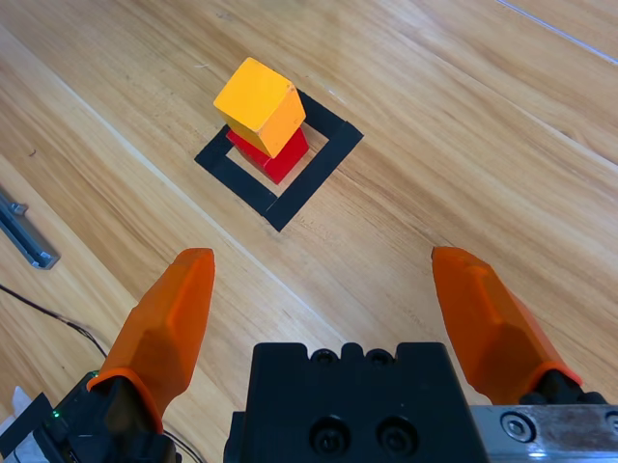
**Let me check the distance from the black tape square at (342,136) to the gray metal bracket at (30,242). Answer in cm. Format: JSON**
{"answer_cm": 28.1}

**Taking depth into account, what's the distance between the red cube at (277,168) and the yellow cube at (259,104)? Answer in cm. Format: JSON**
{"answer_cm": 6.4}

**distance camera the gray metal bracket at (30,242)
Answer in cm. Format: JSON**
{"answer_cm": 32.2}

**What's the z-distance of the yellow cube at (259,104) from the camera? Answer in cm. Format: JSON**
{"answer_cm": 23.1}

